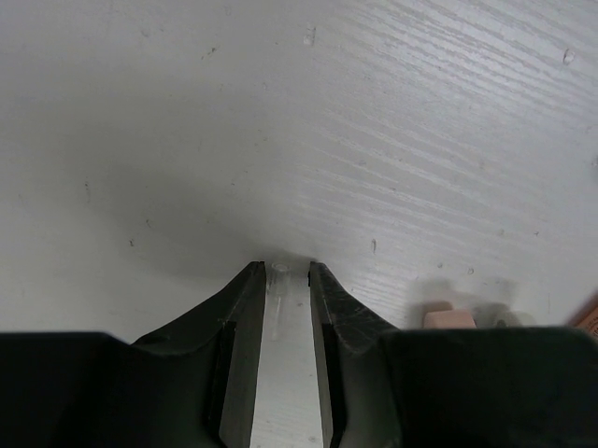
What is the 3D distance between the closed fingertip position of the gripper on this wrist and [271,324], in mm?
27

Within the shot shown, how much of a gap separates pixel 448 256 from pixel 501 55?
0.075 m

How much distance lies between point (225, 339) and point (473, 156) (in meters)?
0.111

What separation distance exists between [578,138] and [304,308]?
12.3 cm

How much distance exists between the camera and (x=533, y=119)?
5.14 inches

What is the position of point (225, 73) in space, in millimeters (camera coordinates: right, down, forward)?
(-26, -53, 124)

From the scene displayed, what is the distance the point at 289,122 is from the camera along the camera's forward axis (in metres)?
0.130

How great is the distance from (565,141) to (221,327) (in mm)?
138

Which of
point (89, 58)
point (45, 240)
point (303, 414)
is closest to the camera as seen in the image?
point (89, 58)

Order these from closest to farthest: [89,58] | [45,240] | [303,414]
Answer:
[89,58] < [45,240] < [303,414]

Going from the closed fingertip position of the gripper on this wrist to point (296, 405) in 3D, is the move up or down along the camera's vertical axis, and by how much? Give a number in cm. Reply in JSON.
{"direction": "down", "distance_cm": 6.8}

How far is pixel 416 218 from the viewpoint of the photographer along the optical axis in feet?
0.469

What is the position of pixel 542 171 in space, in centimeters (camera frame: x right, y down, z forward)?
(9.1, -2.2, 13.7)

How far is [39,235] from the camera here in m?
0.143

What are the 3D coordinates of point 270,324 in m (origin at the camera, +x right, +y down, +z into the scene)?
(-0.013, 0.041, 0.158)

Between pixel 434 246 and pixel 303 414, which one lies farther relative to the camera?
pixel 303 414

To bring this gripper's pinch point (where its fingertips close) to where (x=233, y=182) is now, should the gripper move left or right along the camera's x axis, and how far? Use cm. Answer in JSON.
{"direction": "left", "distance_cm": 2.0}

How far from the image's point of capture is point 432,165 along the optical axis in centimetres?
13.6

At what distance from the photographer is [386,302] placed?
0.510 ft

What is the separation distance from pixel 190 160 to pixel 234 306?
0.065 meters

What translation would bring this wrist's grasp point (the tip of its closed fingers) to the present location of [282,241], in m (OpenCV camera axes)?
(-0.002, -0.011, -0.004)

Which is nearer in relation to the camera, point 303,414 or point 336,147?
point 336,147

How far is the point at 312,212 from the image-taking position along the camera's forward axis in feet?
0.464

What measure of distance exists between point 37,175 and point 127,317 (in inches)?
2.61

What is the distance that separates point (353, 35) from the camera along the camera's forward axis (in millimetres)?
121

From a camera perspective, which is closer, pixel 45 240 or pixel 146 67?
pixel 146 67

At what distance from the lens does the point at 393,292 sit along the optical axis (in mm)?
154
